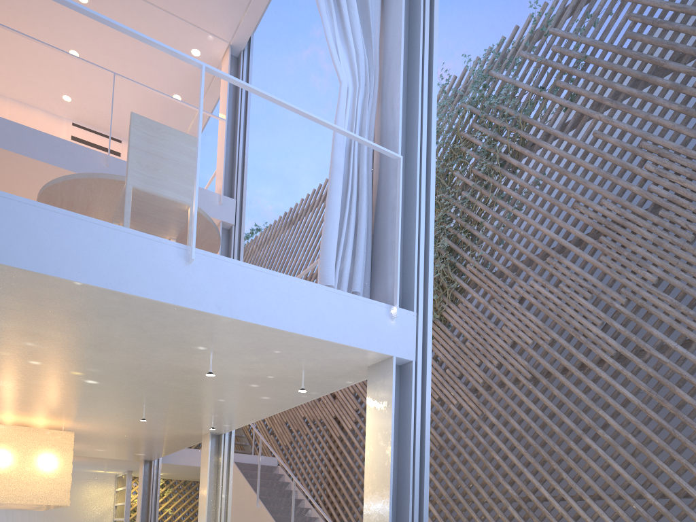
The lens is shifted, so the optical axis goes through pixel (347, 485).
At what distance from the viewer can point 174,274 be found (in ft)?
4.71

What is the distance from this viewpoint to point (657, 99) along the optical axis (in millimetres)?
2978

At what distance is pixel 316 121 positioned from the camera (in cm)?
167

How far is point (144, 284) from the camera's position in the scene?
139 centimetres

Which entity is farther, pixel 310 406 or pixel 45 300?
pixel 310 406

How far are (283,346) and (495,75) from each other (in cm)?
346

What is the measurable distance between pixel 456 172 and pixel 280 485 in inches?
119

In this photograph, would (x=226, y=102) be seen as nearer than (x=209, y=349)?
No

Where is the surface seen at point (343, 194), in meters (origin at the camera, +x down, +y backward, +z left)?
(-0.99, -1.90, 0.02)

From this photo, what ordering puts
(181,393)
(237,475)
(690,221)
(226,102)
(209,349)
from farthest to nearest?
(237,475) > (226,102) > (690,221) > (181,393) > (209,349)

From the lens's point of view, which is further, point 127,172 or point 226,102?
point 226,102

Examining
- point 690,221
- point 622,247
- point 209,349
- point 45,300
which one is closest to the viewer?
point 45,300

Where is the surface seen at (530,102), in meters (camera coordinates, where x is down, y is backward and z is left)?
(-2.56, -3.74, -1.22)

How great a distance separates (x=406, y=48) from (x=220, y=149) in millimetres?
1997

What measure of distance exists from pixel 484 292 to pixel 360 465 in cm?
167

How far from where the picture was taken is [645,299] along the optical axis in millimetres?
3017

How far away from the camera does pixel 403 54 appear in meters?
1.88

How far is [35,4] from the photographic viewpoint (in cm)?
334

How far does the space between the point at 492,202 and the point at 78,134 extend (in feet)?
10.5

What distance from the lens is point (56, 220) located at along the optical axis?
1.30 meters

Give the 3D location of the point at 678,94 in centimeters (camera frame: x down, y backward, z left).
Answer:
(-208, -297, -176)

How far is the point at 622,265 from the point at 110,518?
5.76 metres

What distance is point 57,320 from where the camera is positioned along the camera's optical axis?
1.57 m
